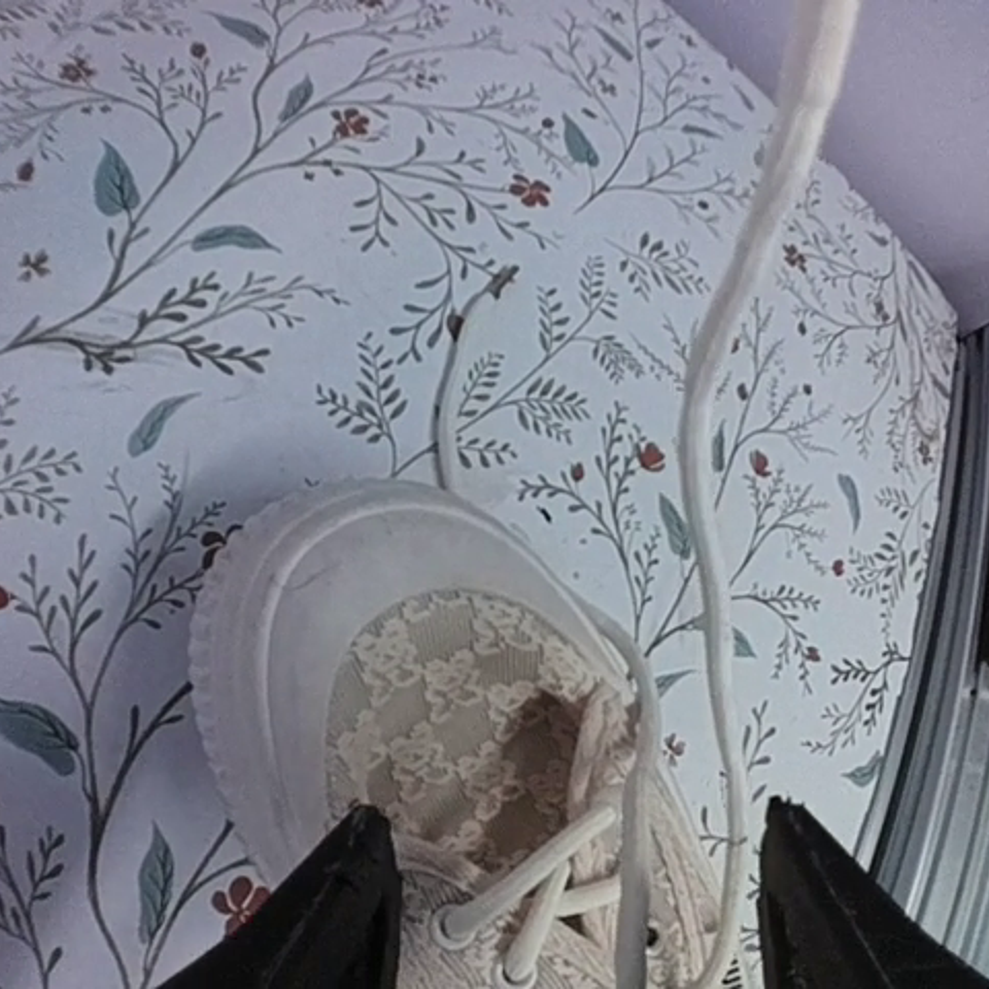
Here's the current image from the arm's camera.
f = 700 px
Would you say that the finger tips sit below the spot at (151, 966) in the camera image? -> Nope.
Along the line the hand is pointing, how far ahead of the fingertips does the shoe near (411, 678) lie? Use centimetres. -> 4.0 centimetres.
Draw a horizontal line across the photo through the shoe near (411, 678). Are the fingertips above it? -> Nope.
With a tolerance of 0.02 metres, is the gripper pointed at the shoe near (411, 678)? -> Nope.
